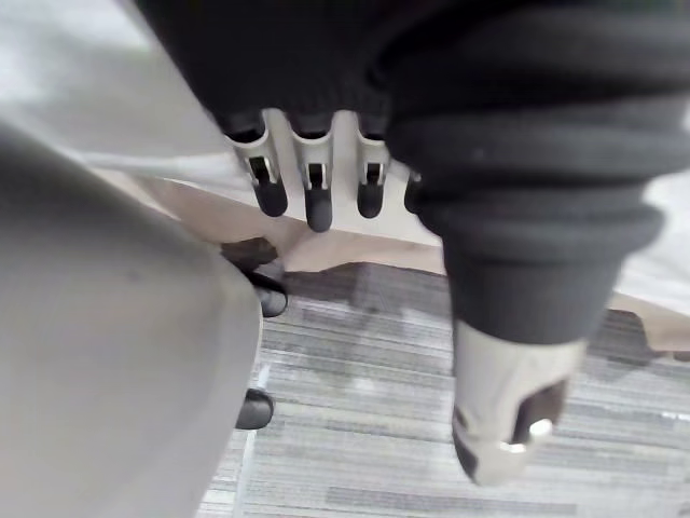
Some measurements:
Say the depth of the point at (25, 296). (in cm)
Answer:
8.8 centimetres
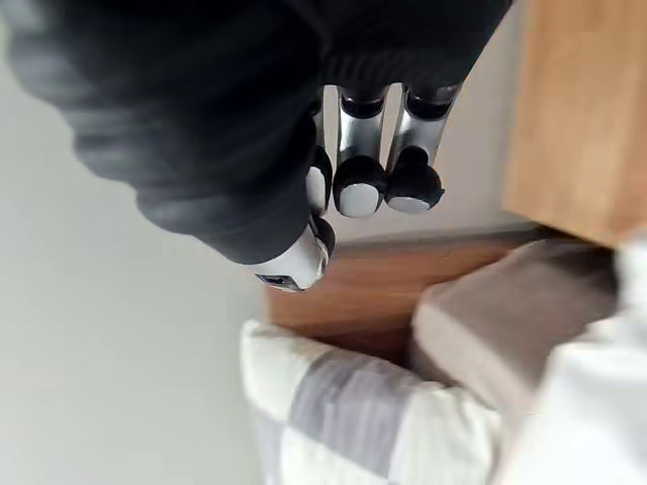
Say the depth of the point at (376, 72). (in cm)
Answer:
8.0 centimetres
